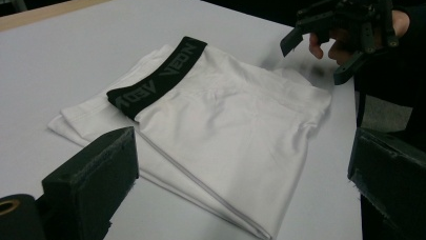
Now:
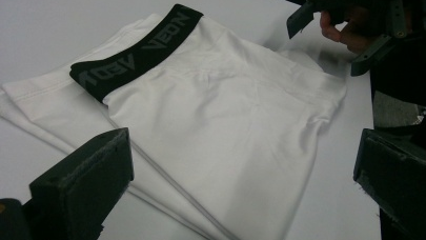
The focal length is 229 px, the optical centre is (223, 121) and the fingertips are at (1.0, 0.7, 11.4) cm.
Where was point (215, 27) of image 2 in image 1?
[217, 54]
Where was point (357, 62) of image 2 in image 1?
[337, 74]
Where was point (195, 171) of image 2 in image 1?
[210, 169]
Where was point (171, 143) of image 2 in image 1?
[189, 149]
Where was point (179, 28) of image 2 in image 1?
[188, 56]
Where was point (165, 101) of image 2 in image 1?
[182, 116]
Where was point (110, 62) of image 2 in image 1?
[137, 88]
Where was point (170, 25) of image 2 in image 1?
[181, 54]
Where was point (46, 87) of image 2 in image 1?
[90, 110]
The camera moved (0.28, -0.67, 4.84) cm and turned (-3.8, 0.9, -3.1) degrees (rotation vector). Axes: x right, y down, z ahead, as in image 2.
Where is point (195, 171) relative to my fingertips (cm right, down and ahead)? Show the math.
Match in image 1: (210, 169)
Lens distortion: small
Without the rotation = (210, 169) rotated by (3.8, -0.9, 3.1) degrees = (204, 153)
Parallax in y = 153 − 171 = -18 px
Pixels from centre = 153 − 121 = 32 px
Depth = (focal length × move down − pixels from centre × move ahead) ÷ parallax = (229 × (-0.67) − 32 × 4.84) ÷ (-18) = (-153.43 − 154.88) ÷ (-18) = -308.31 ÷ (-18) = 17.1 cm
Right of the camera = (x − centre x) × depth ÷ focal length = (195 − 223) × 17.1 ÷ 229 = -2.1 cm
Down from the camera = (y − centre y) × depth ÷ focal length = (171 − 121) × 17.1 ÷ 229 = 3.7 cm
Offset = (right, down, depth) − fingertips = (-2.1, 3.7, 17.1) − (1.0, 0.7, 11.4) = (-3.1, 3.0, 5.7) cm
Is that point where the fingertips would close? no
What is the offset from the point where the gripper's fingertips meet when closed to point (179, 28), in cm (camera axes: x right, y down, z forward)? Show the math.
Match in image 1: (188, 56)
Lens distortion: small
Without the rotation = (188, 56) rotated by (3.8, -0.9, 3.1) degrees = (188, 37)
Parallax in x = 188 − 179 = 9 px, too small to triangulate
Depth by eye ≈ 25.8 cm
Right of the camera = (x − centre x) × depth ÷ focal length = (179 − 223) × 25.8 ÷ 229 = -5.0 cm
Down from the camera = (y − centre y) × depth ÷ focal length = (28 − 121) × 25.8 ÷ 229 = -10.5 cm
Offset = (right, down, depth) − fingertips = (-5.0, -10.5, 25.8) − (1.0, 0.7, 11.4) = (-6.0, -11.2, 14.4) cm
Is that point where the fingertips would close? no
